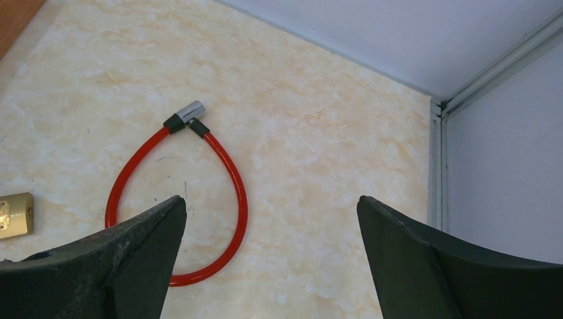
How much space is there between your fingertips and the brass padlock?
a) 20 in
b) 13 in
b
